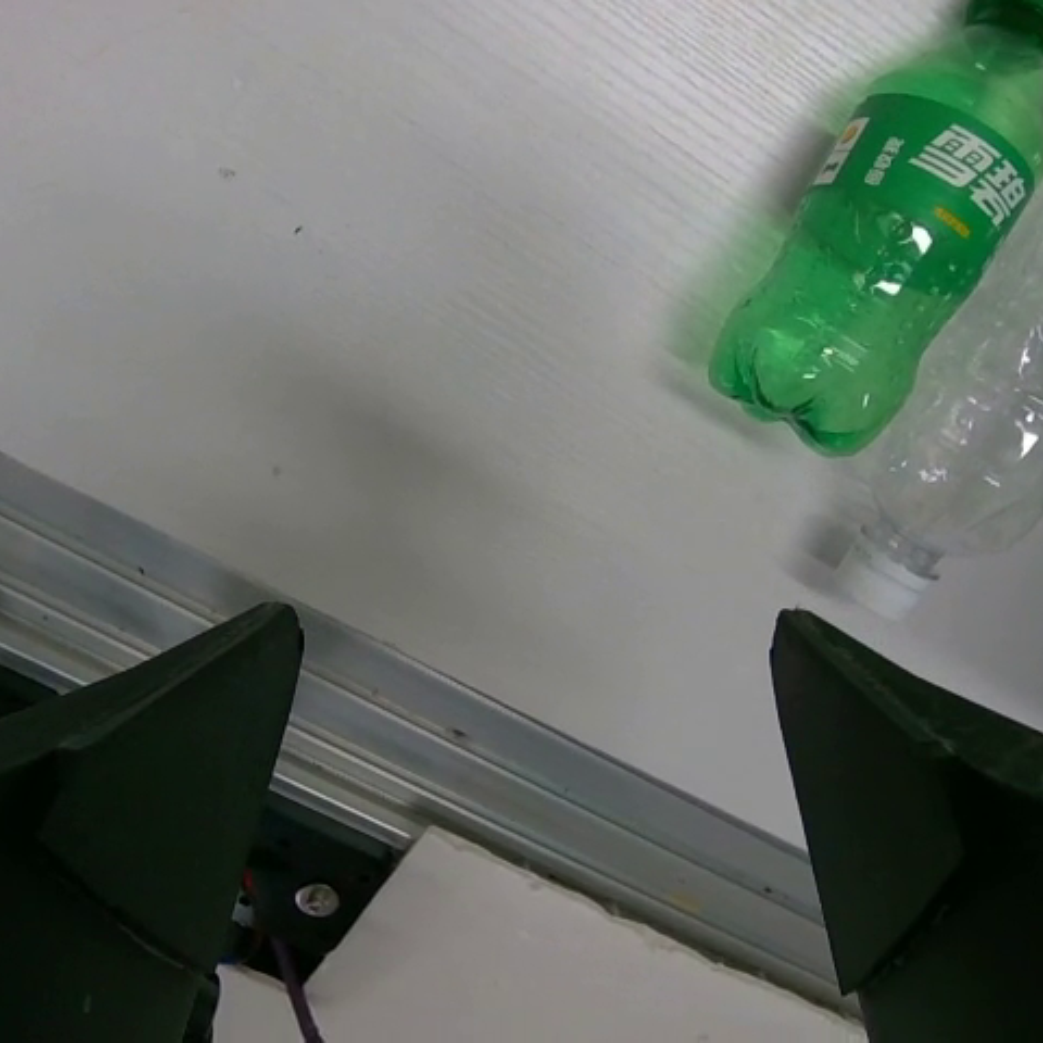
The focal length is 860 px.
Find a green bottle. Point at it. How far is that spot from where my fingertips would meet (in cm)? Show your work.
Where the fingertips would meet: at (530, 626), depth ≈ 14.9 cm
Green bottle: at (933, 172), depth ≈ 23.9 cm
Forward = object depth - fingertip depth = 23.9 - 14.9 = 9.0 cm
Right of the fingertips ≈ 11.0 cm
Down from the fingertips ≈ -11.7 cm
Distance = sqrt(forward^2 + right^2 + down^2) = sqrt(9.0^2 + 11.0^2 + (-11.7)^2) = 18.4 cm
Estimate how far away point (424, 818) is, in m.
0.398
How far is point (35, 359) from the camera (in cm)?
30.4
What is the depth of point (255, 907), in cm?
39.4
